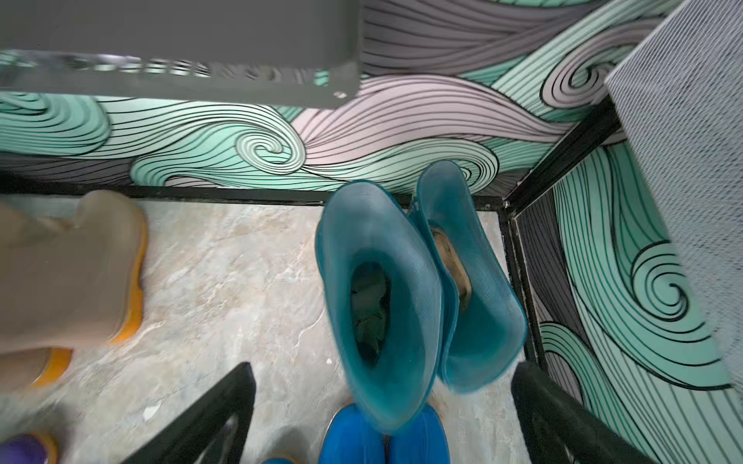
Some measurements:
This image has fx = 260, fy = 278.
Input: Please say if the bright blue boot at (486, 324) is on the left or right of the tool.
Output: right
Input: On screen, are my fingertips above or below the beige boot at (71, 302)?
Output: below
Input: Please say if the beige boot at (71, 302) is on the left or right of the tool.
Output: left
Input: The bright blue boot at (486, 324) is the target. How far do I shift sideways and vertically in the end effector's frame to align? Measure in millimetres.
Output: 76 mm right, 53 mm down
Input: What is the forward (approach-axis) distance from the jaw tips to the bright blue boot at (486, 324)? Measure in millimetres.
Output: about 77 mm
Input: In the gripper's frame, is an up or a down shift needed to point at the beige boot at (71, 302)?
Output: down
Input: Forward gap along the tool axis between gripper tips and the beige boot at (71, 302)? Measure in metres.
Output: about 0.179 m
